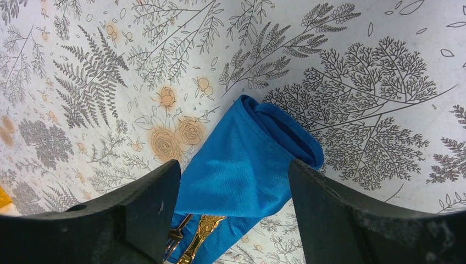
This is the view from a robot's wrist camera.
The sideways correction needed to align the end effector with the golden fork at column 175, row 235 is 70 millimetres to the left.
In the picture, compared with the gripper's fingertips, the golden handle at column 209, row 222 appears lower.
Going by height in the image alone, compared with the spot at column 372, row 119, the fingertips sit lower.
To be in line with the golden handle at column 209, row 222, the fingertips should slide 27 millimetres to the left.
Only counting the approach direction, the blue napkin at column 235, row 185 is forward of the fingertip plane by 12 millimetres.
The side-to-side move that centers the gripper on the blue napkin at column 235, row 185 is 1 millimetre to the right.
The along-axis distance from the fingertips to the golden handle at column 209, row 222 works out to 9 millimetres.
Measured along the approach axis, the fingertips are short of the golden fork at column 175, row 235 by 7 millimetres.
